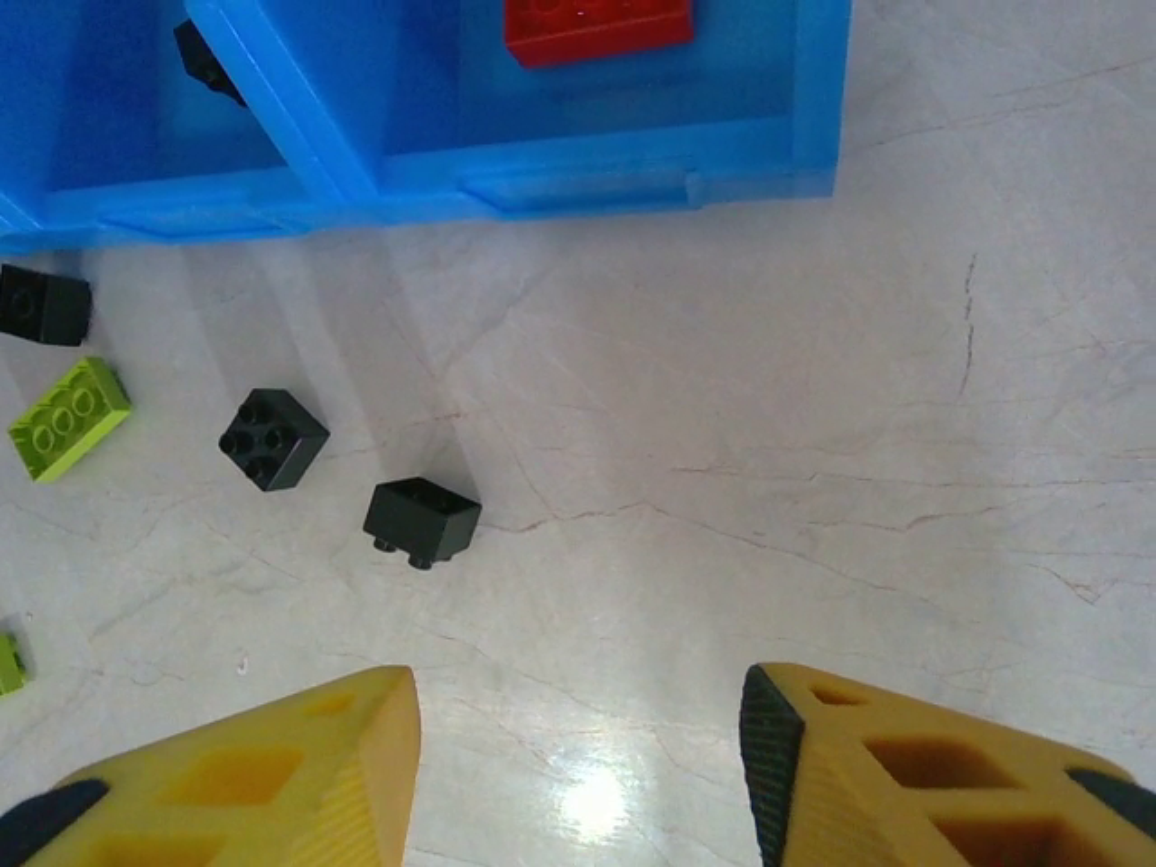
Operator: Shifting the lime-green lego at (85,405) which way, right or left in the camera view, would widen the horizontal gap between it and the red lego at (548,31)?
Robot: Left
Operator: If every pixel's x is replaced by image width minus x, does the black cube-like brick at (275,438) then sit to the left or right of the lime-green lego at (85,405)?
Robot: Left
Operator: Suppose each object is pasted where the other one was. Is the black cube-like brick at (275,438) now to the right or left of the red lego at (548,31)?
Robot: Right
